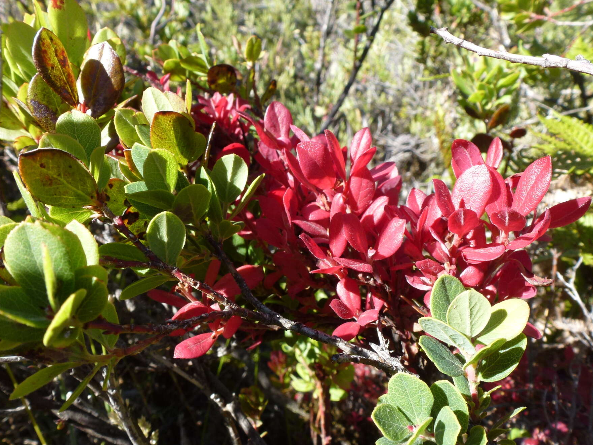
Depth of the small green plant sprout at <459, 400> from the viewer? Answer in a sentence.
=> From the lens, the small green plant sprout at <459, 400> is about 21.3 centimetres away.
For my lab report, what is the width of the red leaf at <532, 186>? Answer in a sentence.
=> The width of the red leaf at <532, 186> is 1.4 centimetres.
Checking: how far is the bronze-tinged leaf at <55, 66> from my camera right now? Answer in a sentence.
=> Seen from the camera, the bronze-tinged leaf at <55, 66> lies at a depth of 24.6 centimetres.
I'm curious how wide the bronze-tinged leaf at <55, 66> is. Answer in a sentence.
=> The bronze-tinged leaf at <55, 66> is approximately 1.7 centimetres in width.
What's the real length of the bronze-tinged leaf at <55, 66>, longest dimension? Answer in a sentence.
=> The span of the bronze-tinged leaf at <55, 66> along its longest direction is 4.1 centimetres.
